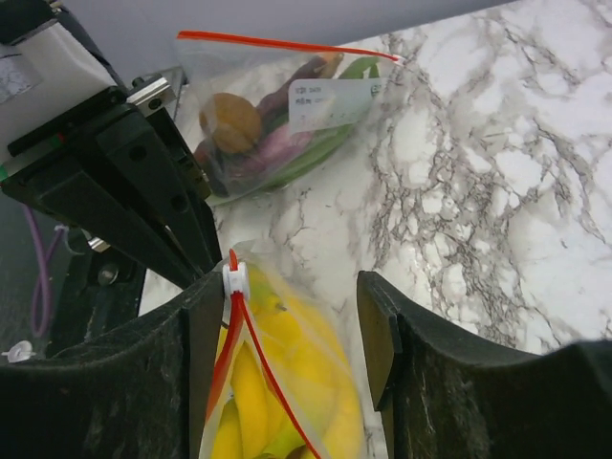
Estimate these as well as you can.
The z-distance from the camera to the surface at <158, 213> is 179 millimeters.
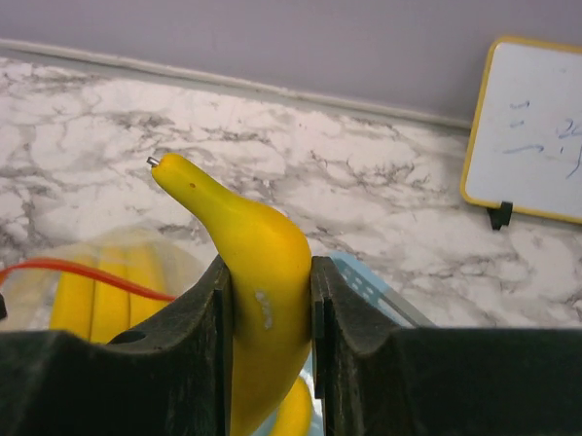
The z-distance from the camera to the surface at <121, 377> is 44 millimeters.
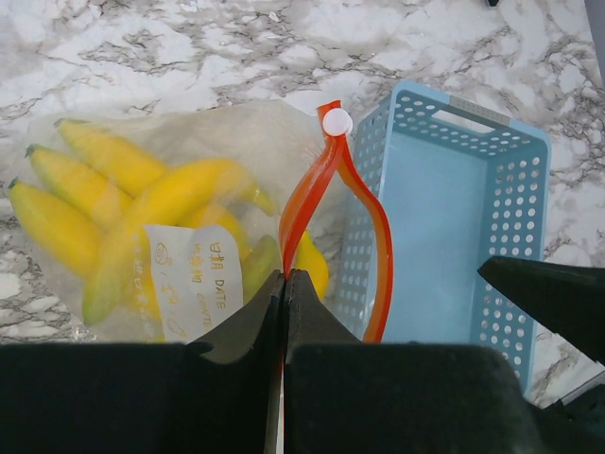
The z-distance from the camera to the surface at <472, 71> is 481 millimeters.
